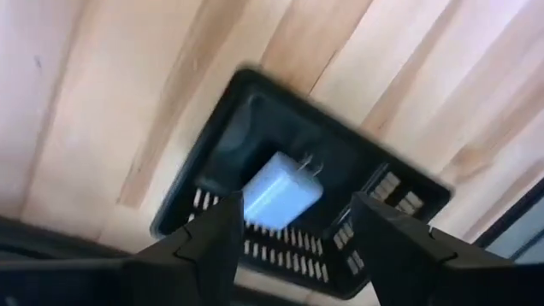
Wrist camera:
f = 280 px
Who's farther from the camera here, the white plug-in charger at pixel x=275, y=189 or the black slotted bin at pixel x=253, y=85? the white plug-in charger
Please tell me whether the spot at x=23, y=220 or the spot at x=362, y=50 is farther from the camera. the spot at x=23, y=220
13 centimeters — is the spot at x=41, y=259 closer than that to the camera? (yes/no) no
